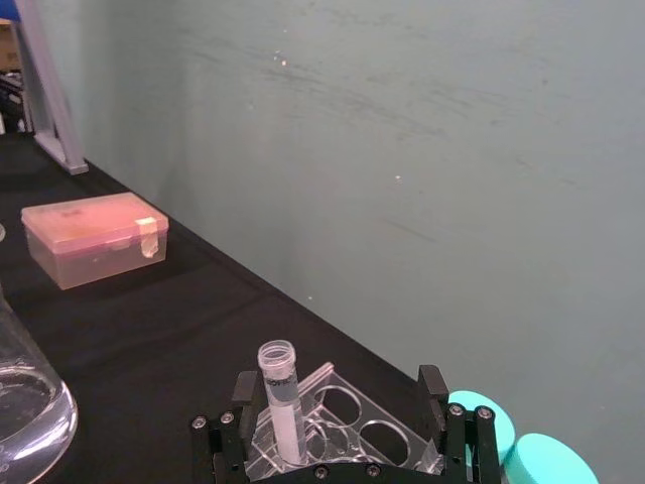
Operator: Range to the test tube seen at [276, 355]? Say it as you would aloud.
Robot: twenty-one centimetres
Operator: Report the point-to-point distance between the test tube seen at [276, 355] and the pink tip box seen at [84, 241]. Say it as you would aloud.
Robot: twenty-seven centimetres
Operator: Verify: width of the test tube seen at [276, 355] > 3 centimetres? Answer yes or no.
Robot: no
